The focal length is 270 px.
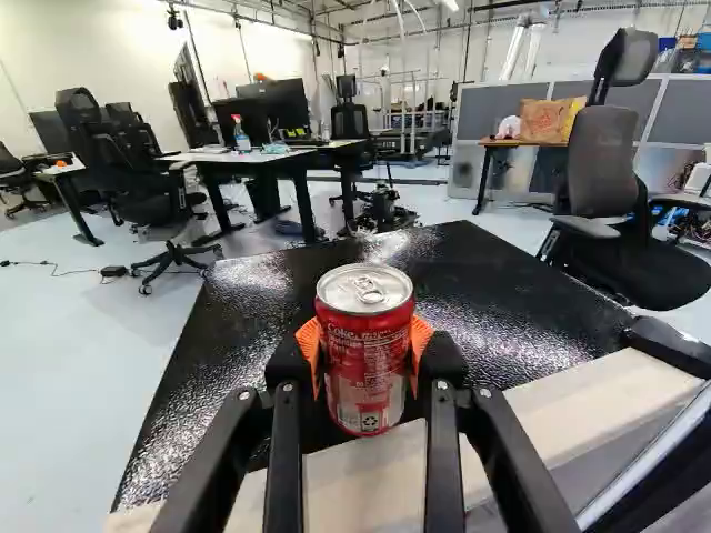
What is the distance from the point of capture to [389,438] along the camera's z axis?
0.18 metres

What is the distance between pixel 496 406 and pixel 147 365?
5.399 feet

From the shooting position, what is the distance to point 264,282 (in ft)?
1.17

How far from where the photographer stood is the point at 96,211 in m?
3.57

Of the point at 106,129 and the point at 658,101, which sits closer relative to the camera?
the point at 106,129

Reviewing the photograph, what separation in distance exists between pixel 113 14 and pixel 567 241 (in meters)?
6.68

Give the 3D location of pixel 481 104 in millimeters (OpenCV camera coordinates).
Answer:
(1219, -1864, 2805)

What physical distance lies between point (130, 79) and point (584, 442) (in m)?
6.67

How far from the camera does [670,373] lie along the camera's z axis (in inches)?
8.21

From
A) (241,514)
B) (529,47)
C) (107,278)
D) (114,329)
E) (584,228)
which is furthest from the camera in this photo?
(529,47)

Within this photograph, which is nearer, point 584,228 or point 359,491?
point 359,491

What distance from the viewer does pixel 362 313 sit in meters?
0.14

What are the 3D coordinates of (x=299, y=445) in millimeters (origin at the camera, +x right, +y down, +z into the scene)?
(-26, 63, 100)

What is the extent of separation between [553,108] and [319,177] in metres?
3.71

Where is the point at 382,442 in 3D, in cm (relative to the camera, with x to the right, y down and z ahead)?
(1.0, 11.0, 17.8)

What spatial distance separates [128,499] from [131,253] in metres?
3.02

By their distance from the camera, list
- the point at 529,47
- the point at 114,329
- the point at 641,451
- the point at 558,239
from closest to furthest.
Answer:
the point at 641,451 < the point at 558,239 < the point at 114,329 < the point at 529,47

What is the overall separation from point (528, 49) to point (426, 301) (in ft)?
14.10

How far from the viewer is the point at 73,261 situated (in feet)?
7.62

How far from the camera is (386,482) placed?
15.8 cm

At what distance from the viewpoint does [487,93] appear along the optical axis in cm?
273.6

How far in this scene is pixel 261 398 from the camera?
5.06 inches

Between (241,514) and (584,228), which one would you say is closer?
(241,514)
